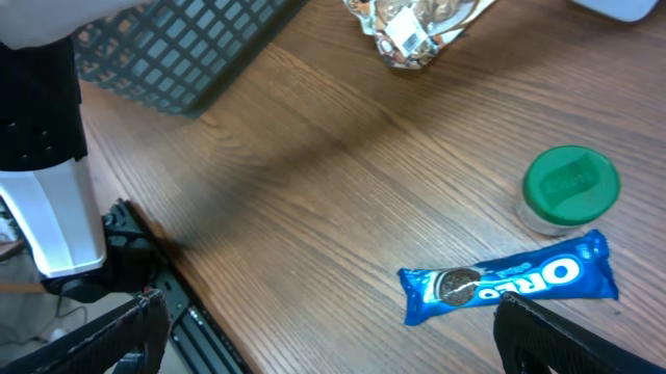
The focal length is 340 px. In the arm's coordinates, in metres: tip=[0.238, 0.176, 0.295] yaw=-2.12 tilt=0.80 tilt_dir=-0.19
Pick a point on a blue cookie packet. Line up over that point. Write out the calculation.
Blue cookie packet: at (560, 271)
Spot straight below the gripper: (423, 296)
Gap right in the picture ~ 0.121 m
Gap up in the picture ~ 0.021 m
Picture right, in the arm's axes = (cos(yaw), sin(yaw)) = (cos(-2.12), sin(-2.12)) = (-0.522, -0.853)
Picture up, in the arm's axes = (-sin(yaw), cos(yaw)) = (0.853, -0.522)
Move = gap right * picture right + gap up * picture up = 0.121 * (-0.522, -0.853) + 0.021 * (0.853, -0.522) = (-0.045, -0.114) m
Goal = tip + move = (0.238, 0.176) + (-0.045, -0.114) = (0.193, 0.062) m
Distance to move = sqrt((-0.045)**2 + (-0.114)**2) = 0.123 m
Lined up to begin with (within 0.02 m)? 0.123 >= 0.02, so no
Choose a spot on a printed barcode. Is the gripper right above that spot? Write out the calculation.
Printed barcode: at (410, 43)
Spot straight below the gripper: (423, 296)
Gap right in the picture ~ 0.007 m (measured parallel to the ground, though from here the point appears left of the landing spot)
Gap up in the picture ~ 0.313 m
Picture right, in the arm's axes = (cos(yaw), sin(yaw)) = (cos(-2.12), sin(-2.12)) = (-0.522, -0.853)
Picture up, in the arm's axes = (-sin(yaw), cos(yaw)) = (0.853, -0.522)
Move = gap right * picture right + gap up * picture up = 0.007 * (-0.522, -0.853) + 0.313 * (0.853, -0.522) = (0.263, -0.169) m
Goal = tip + move = (0.238, 0.176) + (0.263, -0.169) = (0.501, 0.007) m
Distance to move = sqrt(0.263**2 + (-0.169)**2) = 0.313 m
Lined up (within 0.02 m)? 0.313 >= 0.02, so no
